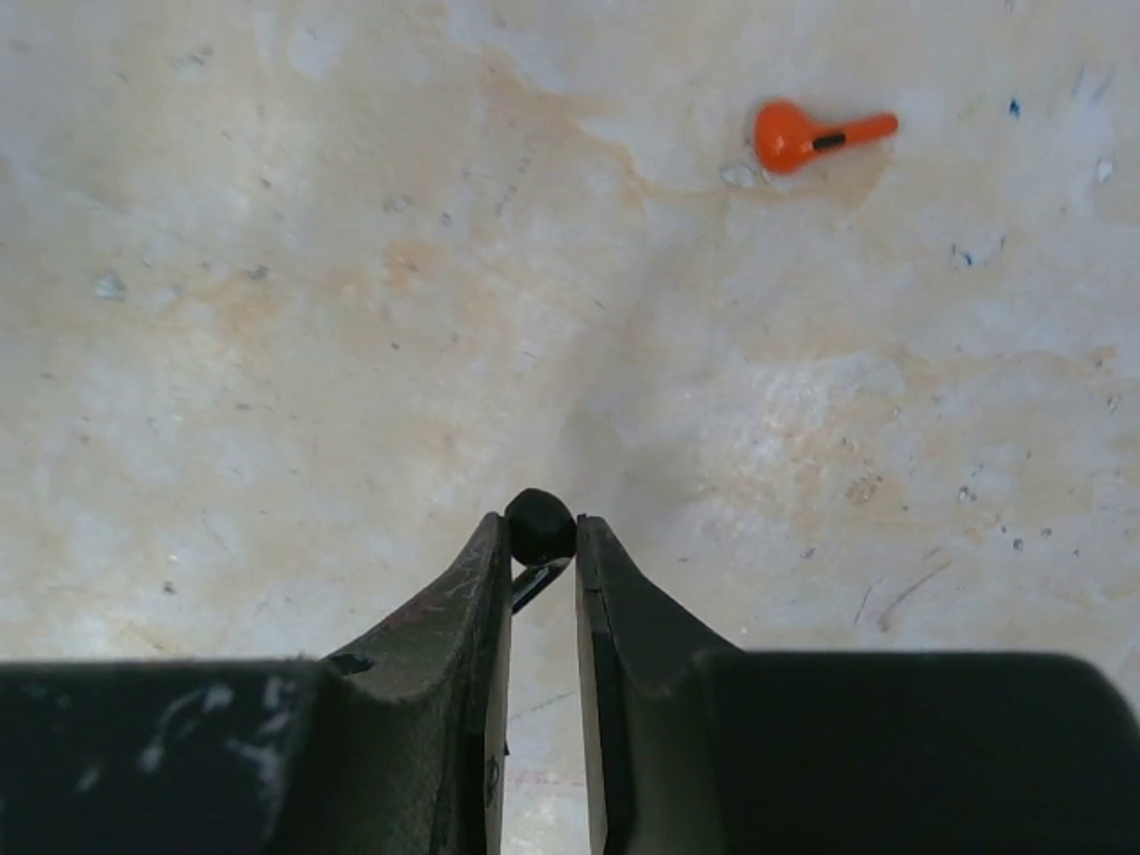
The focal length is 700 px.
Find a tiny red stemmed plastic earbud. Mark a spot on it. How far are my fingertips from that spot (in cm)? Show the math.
Where the fingertips would meet: pixel (552, 528), depth ≈ 14.9 cm
Tiny red stemmed plastic earbud: pixel (789, 141), depth ≈ 15.6 cm
Forward = object depth − fingertip depth = 15.6 − 14.9 = 0.7 cm
Right of the fingertips ≈ 5.3 cm
Down from the fingertips ≈ -8.6 cm
Straight-line distance = √(forward² + right² + down²) = √(0.7² + 5.3² + (-8.6)²) = 10.1 cm
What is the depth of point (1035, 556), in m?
0.18
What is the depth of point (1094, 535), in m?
0.18
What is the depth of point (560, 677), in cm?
20.7
